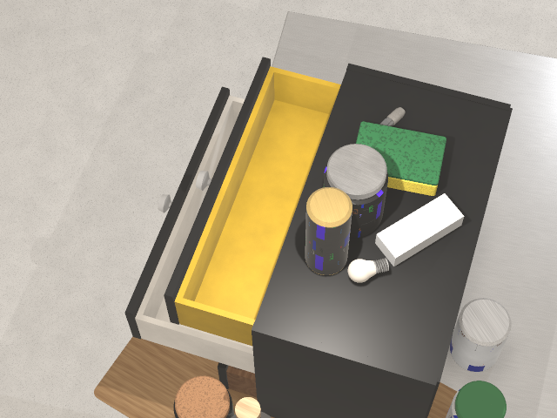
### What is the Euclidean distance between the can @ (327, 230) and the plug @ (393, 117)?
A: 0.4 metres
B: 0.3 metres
B

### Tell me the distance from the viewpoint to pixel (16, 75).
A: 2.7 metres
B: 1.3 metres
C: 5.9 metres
A

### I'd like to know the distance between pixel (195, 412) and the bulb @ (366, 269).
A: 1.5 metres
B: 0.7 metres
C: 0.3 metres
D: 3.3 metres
C

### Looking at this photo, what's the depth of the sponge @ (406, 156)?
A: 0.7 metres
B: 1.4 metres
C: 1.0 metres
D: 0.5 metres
B

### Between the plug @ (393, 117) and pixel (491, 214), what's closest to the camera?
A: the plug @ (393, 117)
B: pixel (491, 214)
A

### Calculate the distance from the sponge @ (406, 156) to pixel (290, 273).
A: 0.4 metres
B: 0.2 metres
B

